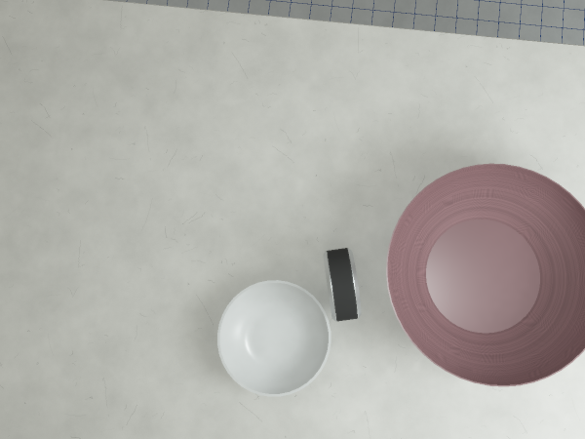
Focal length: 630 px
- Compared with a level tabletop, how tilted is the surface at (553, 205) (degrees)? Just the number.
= 55
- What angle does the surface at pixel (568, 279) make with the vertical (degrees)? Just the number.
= 45
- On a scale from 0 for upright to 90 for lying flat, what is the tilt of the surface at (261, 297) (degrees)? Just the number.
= 51
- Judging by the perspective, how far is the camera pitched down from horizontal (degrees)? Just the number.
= 81
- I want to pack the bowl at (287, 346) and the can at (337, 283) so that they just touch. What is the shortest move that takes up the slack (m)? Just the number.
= 0.005
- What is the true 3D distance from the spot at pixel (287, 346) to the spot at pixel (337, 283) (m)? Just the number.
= 0.127
